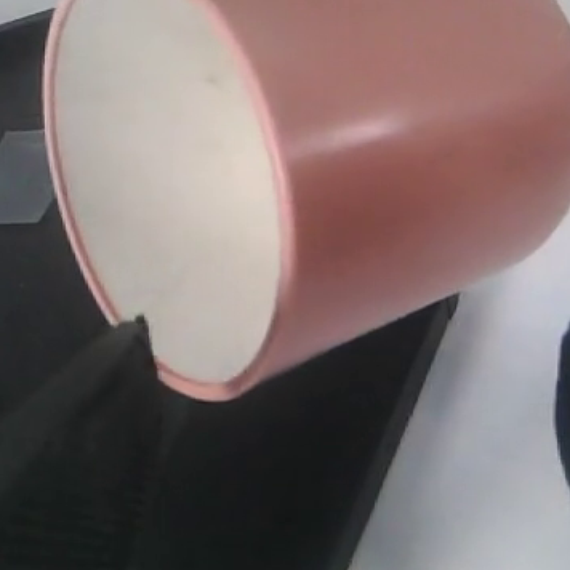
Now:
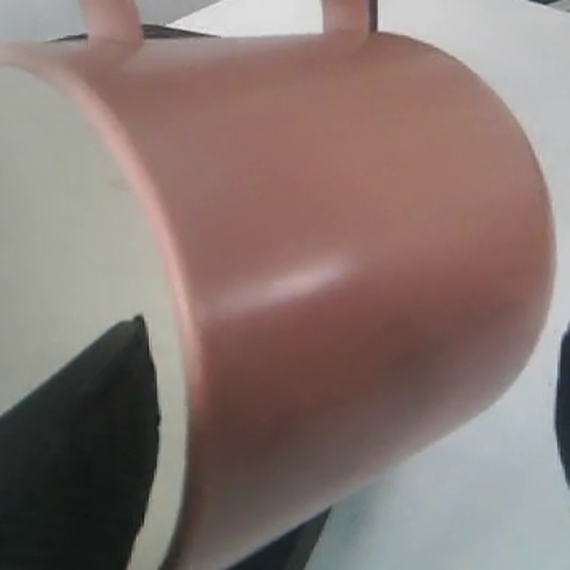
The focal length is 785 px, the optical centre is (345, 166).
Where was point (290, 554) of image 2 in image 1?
[385, 422]
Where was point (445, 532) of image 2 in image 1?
[526, 401]
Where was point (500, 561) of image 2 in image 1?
out of view
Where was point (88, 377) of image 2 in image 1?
on the gripper
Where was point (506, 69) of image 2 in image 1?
out of view
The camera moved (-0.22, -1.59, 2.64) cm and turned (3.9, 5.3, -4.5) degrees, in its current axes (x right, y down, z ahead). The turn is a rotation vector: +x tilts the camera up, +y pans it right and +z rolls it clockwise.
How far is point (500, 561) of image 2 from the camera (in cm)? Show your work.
Match in image 1: out of view, so can't triangulate
Depth by eye ≈ 31.5 cm
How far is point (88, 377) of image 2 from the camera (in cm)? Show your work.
Match in image 1: it moves with the camera, so can't triangulate
Depth by eye ≈ 9.7 cm
